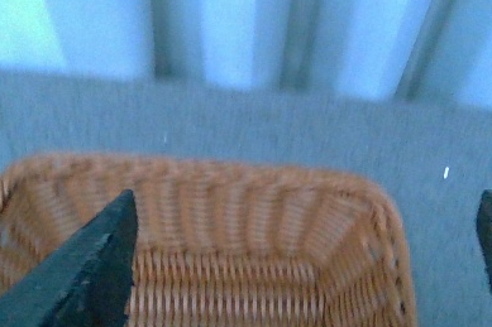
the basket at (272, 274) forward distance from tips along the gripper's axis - 14.4 cm
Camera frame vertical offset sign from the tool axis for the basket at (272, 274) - Down
